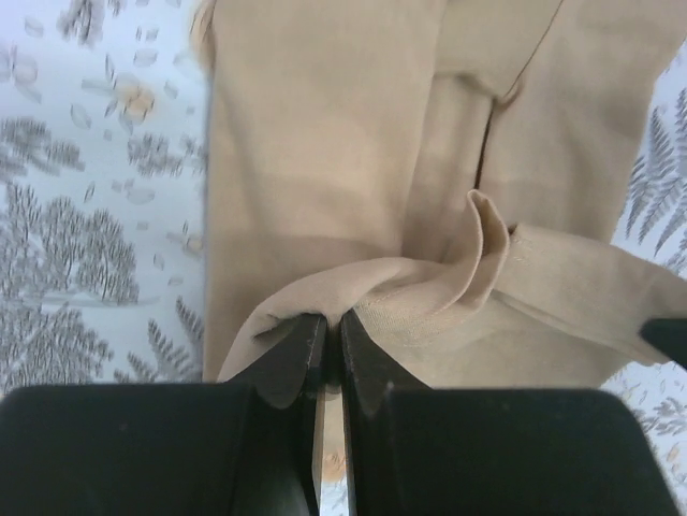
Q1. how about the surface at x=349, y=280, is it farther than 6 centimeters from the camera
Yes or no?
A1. Yes.

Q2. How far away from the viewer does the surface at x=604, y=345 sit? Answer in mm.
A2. 209 millimeters.

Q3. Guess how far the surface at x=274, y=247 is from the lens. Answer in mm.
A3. 195 millimeters.

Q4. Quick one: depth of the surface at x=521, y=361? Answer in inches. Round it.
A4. 8 inches.

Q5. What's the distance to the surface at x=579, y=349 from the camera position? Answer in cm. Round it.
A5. 21 centimeters.

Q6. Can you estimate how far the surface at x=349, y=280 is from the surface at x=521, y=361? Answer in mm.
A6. 121 millimeters.

